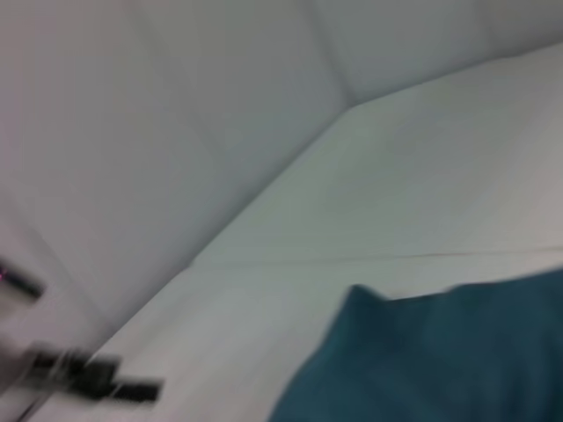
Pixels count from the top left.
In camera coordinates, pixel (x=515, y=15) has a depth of 95.7 cm.
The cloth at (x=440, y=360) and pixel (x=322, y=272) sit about 26.2 cm from each other.
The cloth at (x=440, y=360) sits 44.8 cm from the camera.
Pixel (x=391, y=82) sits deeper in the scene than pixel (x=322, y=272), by 53.7 cm.
